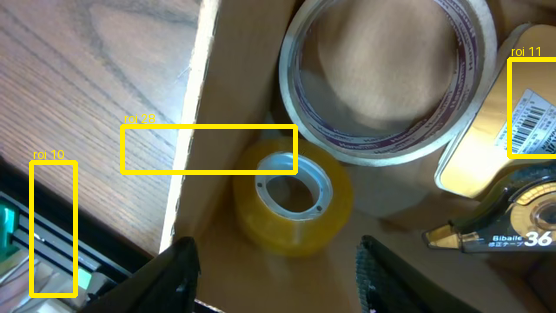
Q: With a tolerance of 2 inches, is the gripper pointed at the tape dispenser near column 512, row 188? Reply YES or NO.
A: NO.
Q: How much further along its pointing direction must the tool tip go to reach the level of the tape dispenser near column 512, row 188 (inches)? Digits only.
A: 1.4
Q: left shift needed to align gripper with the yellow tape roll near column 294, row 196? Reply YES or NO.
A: NO.
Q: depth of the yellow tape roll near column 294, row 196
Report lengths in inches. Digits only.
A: 6.0
